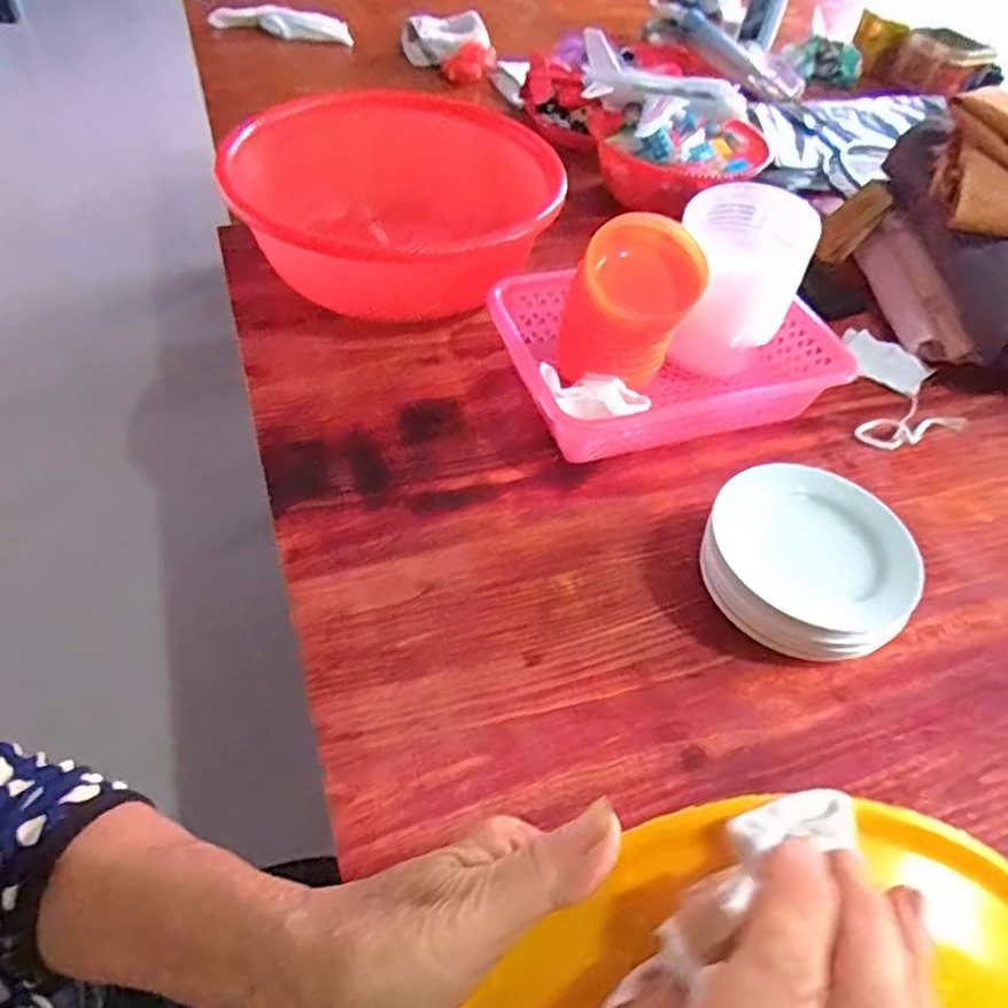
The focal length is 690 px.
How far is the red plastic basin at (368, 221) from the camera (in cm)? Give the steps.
Edges: (213, 174), (565, 200)
Physical span ~ 39.7 cm
Span in pixels = sqrt((565 - 213)**2 + (200 - 174)**2) = 353 px
Depth = focal length * physical span / span in pixels = 690 * 39.7 / 353 = 77.6 cm
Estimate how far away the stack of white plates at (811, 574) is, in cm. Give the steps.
Edges: (699, 565), (924, 565)
Physical span ~ 16.9 cm
Span in pixels = 924 - 699 = 225 px
Depth = focal length * physical span / span in pixels = 690 * 16.9 / 225 = 51.8 cm
